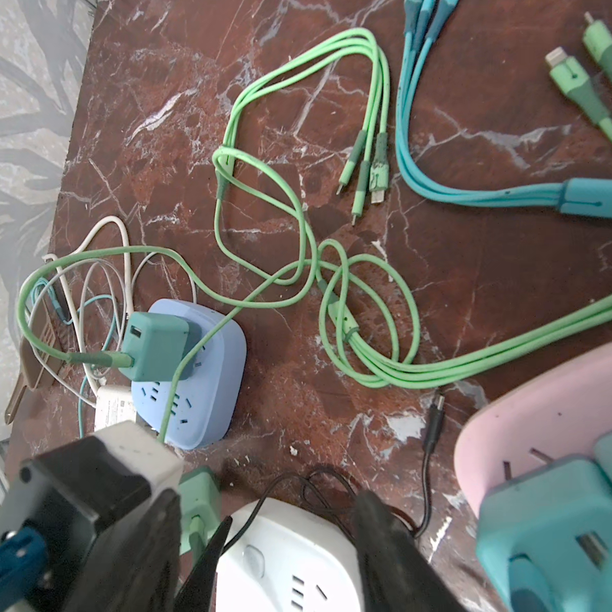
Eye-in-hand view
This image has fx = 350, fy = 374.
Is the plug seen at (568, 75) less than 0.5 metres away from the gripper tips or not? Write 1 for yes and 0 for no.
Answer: 1
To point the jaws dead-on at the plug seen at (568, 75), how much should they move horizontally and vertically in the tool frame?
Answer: 0.142 metres to the right, 0.105 metres up
